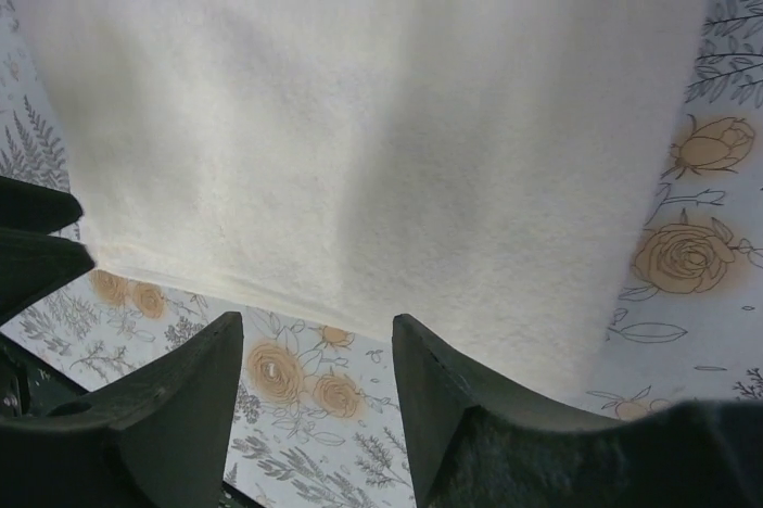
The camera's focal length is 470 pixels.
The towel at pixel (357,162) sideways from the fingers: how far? right by 1.8 centimetres
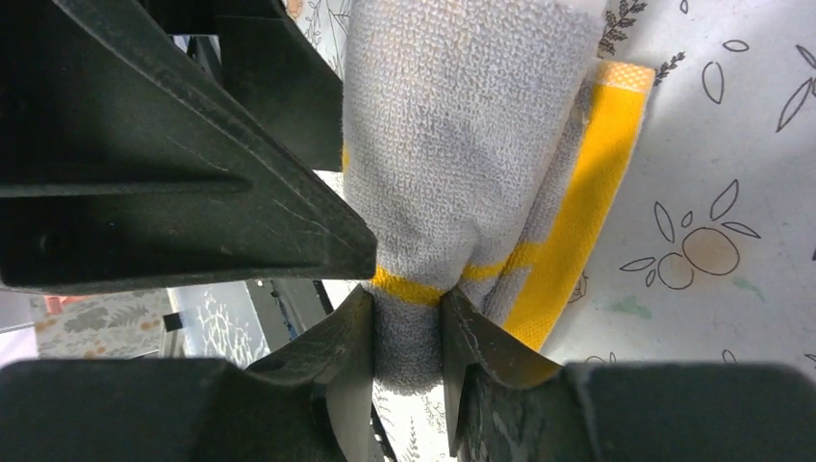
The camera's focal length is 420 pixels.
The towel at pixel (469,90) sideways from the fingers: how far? right by 1.4 centimetres
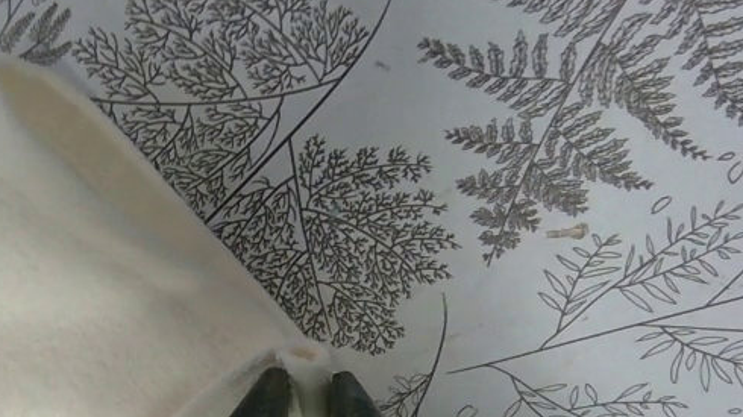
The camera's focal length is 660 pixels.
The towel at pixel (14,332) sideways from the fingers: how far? left by 7.9 centimetres
